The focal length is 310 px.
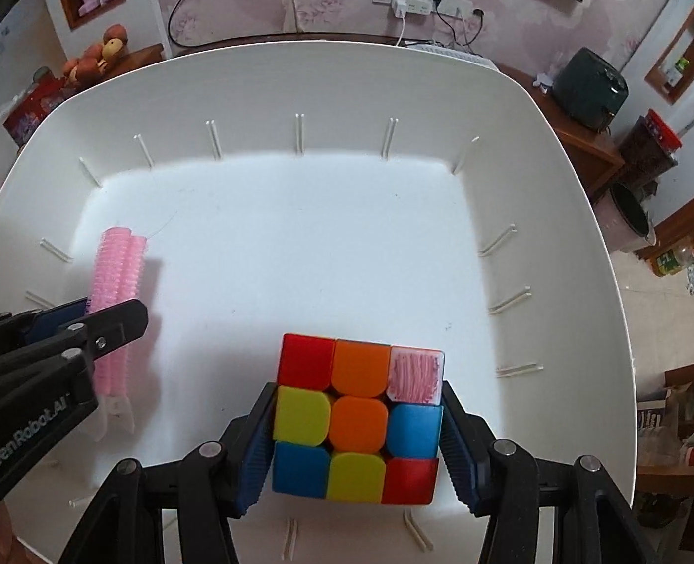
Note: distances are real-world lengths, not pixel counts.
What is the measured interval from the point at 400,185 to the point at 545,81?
4.063 feet

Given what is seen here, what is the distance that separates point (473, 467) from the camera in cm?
6.4

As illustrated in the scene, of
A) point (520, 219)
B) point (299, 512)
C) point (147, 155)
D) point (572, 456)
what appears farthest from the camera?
point (147, 155)

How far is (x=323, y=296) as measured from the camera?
0.526 feet

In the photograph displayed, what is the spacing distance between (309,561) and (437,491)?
0.075 metres

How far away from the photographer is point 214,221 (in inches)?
6.83

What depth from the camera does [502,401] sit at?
142 mm

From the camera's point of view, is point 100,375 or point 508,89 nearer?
point 100,375

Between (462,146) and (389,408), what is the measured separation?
0.578ft

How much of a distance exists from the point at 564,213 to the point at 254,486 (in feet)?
0.515

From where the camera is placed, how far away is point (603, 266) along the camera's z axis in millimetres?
87

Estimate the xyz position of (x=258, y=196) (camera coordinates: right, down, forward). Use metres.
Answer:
(-0.056, -0.054, 0.182)

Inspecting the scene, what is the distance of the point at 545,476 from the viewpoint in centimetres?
5.8

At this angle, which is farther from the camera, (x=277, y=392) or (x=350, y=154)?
(x=350, y=154)

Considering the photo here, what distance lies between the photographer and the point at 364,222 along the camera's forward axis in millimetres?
179

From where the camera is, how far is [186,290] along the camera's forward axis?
0.156 metres

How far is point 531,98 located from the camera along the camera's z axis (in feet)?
0.400

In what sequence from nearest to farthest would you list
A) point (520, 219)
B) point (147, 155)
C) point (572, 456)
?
point (572, 456)
point (520, 219)
point (147, 155)

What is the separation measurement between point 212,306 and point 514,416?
0.173 m

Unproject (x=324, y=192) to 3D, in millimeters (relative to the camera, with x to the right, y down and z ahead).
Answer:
(-14, -56, 186)

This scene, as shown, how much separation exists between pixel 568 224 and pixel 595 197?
1350 mm

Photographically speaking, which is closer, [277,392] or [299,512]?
[277,392]

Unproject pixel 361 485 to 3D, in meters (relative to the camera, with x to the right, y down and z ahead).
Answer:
(0.004, 0.062, 0.078)
